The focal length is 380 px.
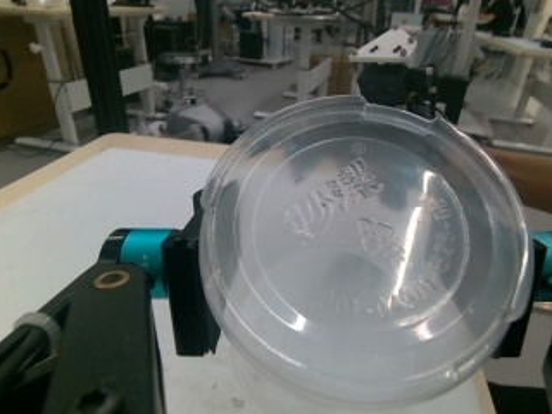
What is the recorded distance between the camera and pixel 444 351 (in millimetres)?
75

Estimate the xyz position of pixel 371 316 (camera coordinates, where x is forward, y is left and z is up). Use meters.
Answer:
(0.081, -0.021, -0.024)

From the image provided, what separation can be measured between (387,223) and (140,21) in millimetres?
2951

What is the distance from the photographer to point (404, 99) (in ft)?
1.015

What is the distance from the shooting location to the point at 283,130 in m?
0.093

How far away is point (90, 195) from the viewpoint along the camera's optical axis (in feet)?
1.606

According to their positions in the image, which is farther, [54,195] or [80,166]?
[80,166]

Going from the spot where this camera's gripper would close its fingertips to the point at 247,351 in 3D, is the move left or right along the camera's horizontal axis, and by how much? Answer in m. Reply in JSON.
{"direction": "left", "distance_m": 0.023}

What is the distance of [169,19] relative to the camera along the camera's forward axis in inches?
154.71

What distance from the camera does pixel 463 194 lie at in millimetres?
84

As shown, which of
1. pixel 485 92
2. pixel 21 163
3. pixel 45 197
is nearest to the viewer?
pixel 45 197

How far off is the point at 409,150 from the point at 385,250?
24mm

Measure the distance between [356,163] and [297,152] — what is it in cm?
1.5

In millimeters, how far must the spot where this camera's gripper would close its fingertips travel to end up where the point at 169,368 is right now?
217

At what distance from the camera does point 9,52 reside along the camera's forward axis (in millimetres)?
2183

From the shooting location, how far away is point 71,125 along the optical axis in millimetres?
2106

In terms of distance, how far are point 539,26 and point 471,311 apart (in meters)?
4.376

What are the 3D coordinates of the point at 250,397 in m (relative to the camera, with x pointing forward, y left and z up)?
(0.256, 0.017, -0.130)

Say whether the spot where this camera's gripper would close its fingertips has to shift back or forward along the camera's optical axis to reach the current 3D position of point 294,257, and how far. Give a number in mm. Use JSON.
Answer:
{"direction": "back", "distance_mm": 26}

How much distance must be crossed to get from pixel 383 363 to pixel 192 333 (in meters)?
0.043

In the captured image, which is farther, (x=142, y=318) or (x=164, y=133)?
(x=164, y=133)

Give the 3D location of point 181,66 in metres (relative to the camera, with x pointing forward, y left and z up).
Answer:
(2.754, 0.674, 1.017)

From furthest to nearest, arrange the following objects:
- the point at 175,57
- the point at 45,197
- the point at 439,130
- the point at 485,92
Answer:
1. the point at 485,92
2. the point at 175,57
3. the point at 45,197
4. the point at 439,130

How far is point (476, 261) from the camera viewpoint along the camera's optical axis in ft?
0.263

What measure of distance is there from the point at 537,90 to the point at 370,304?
4163 millimetres

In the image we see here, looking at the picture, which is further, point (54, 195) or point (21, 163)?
point (21, 163)

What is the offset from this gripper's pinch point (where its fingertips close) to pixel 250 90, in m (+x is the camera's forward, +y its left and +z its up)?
(3.540, 0.253, 1.135)
